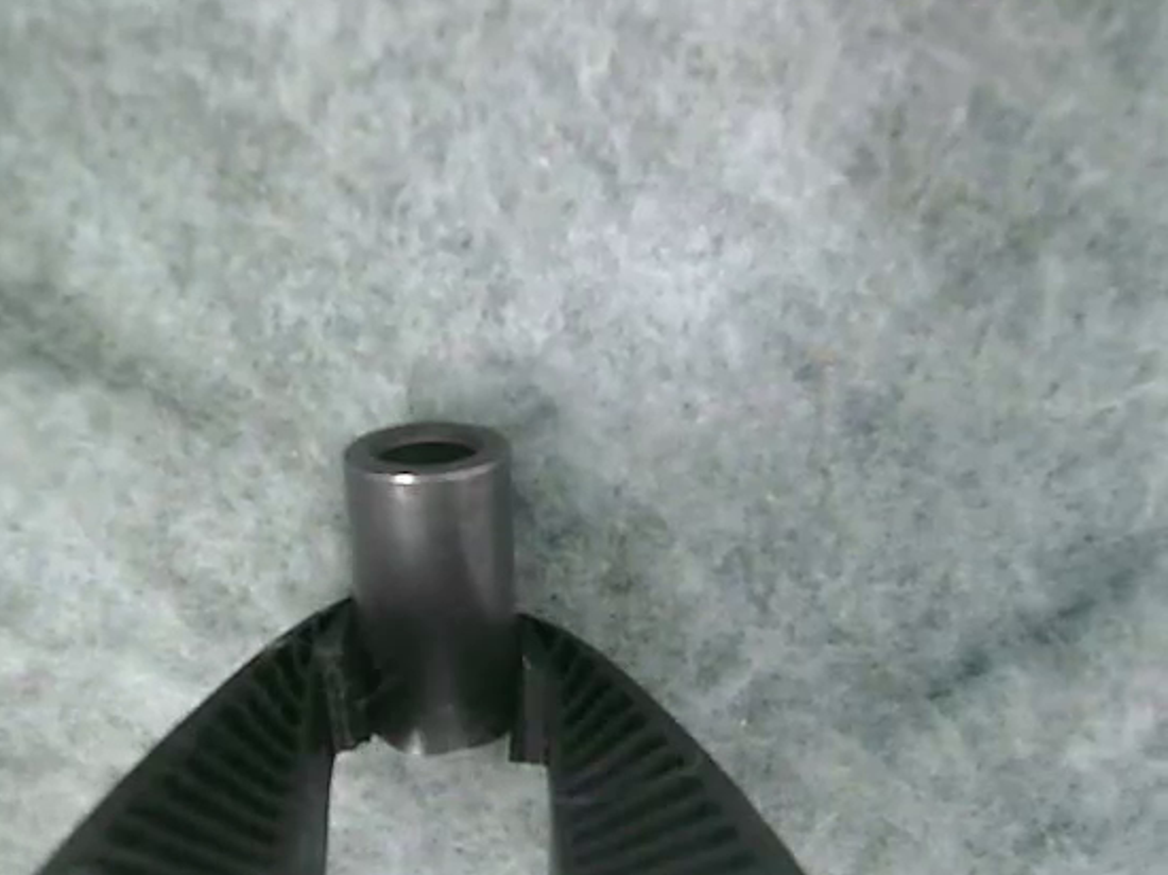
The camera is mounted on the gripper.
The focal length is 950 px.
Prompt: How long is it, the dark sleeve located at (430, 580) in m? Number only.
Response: 0.038

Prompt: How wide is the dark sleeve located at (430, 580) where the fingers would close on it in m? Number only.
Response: 0.018

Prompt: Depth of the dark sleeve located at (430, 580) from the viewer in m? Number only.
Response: 0.103

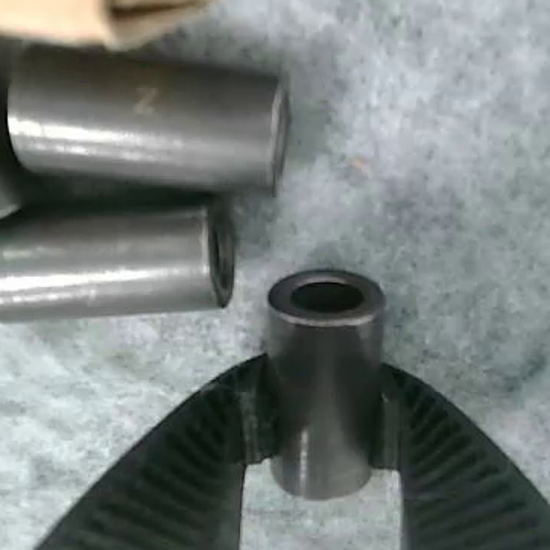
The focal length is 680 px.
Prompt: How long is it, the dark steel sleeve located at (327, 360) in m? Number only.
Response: 0.038

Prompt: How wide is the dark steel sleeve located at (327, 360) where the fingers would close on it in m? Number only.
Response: 0.017

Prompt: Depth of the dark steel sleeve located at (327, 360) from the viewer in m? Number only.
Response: 0.100

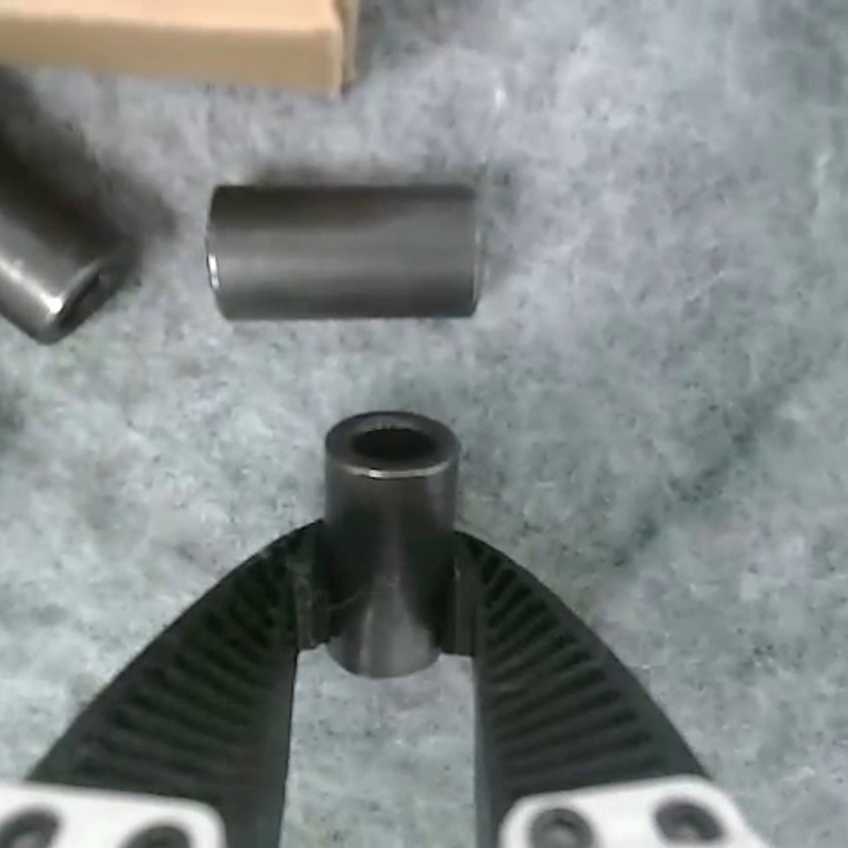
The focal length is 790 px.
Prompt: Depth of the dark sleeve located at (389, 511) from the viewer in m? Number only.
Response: 0.103

